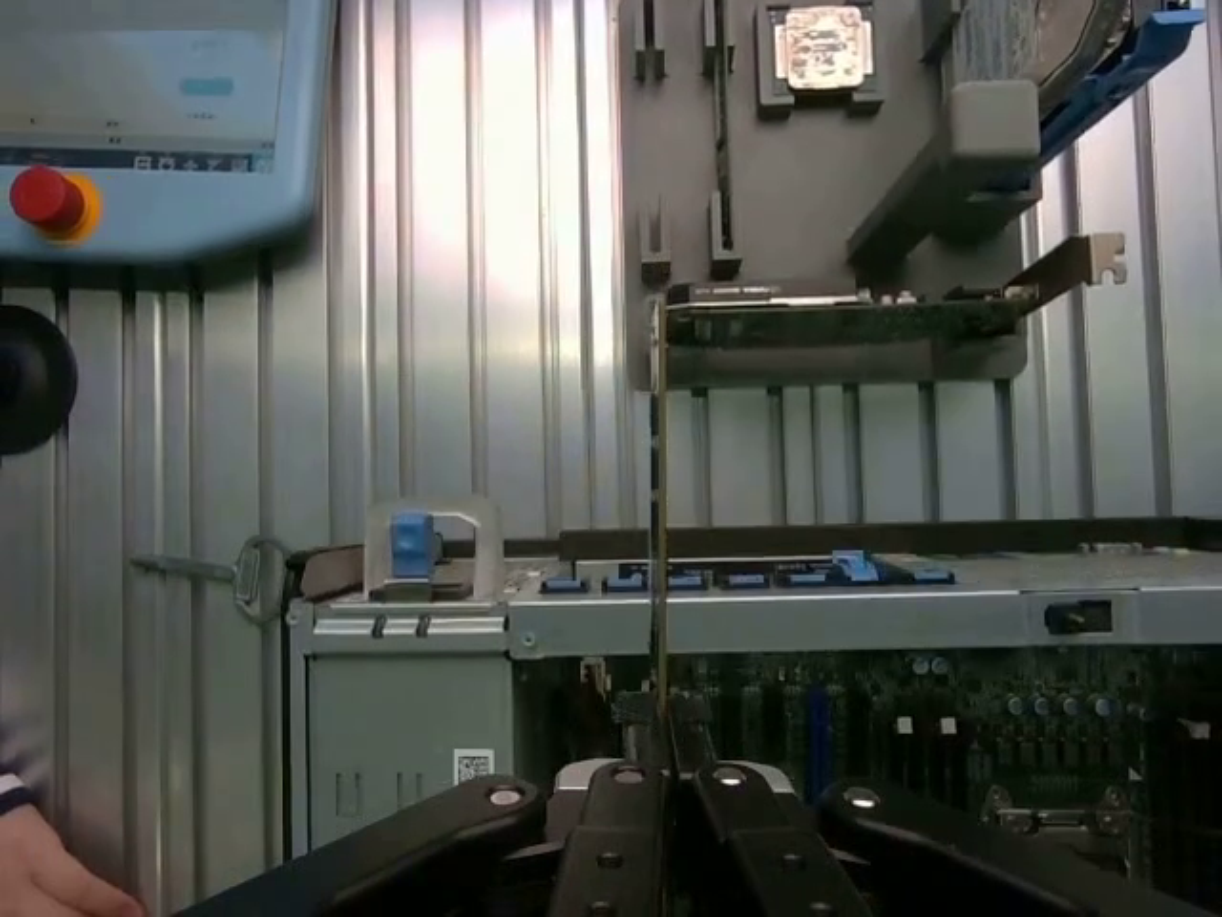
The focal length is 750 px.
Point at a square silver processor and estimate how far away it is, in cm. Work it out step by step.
Location: (829, 46)
Endpoints: (786, 50), (872, 46)
Apparent size = sqrt((872 - 786)^2 + (50 - 46)^2) = 86 px
Physical size: about 4.4 cm
Depth = focal length * physical size / apparent size = 750 * 4.4 / 86 = 38.4 cm
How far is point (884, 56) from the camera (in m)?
0.387
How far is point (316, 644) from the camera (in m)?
0.235
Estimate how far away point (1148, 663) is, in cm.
36.4
